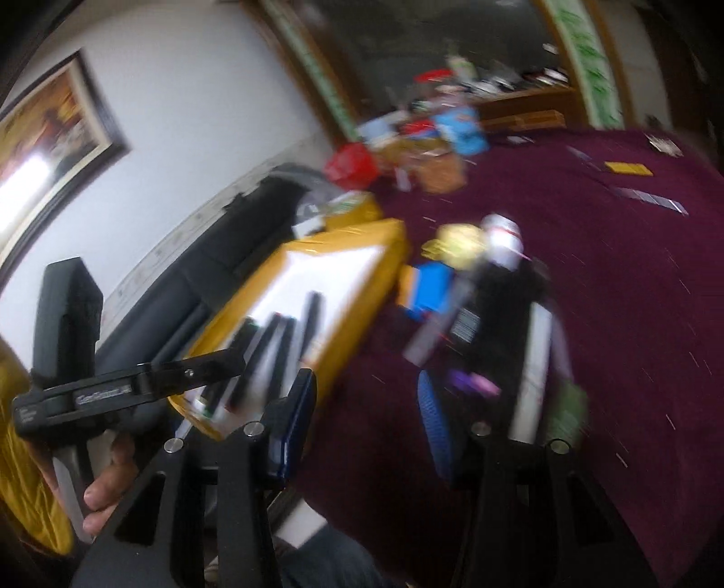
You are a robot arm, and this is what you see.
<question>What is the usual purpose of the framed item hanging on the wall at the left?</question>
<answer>A framed picture is normally used to decorate a wall.</answer>
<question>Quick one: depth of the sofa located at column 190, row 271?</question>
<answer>about 1049mm</answer>
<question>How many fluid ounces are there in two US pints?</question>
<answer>32 fluid ounces</answer>
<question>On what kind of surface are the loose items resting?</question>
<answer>They are resting on a dark maroon surface that appears to be covered with cloth.</answer>
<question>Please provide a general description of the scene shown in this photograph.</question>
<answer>The photograph, which is blurred by motion, shows an indoor room viewed past the dark jaws of a gripper. A yellow-edged box holding several dark pens or markers sits near an assortment of small items on a dark red surface. A framed picture hangs on the pale wall to the left, and more items and containers are visible in the background.</answer>
